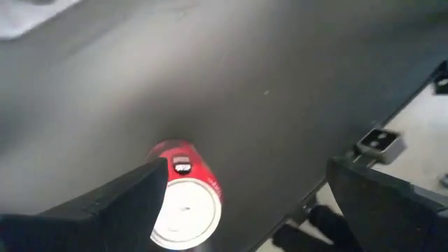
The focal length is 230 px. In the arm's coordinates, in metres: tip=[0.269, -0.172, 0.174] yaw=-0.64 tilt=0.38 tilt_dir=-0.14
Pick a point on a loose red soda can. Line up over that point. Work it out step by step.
Loose red soda can: at (183, 203)
Spot straight below the gripper: (186, 122)
Error right in the image ≈ -0.024 m
Error up in the image ≈ -0.037 m
Image right, in the arm's axes = (cos(yaw), sin(yaw)) = (cos(-0.64), sin(-0.64)) = (0.802, -0.597)
Image up, in the arm's axes = (-sin(yaw), cos(yaw)) = (0.597, 0.802)
Move = error right × image right + error up × image up = -0.024 × (0.802, -0.597) + (-0.037) × (0.597, 0.802) = (-0.041, -0.015) m
New position = tip + move = (0.269, -0.172) + (-0.041, -0.015) = (0.228, -0.187) m
Length of the move = √((-0.041)² + (-0.015)²) = 0.044 m
Lined up before the move (within 0.02 m)? 0.044 ≥ 0.02, so no
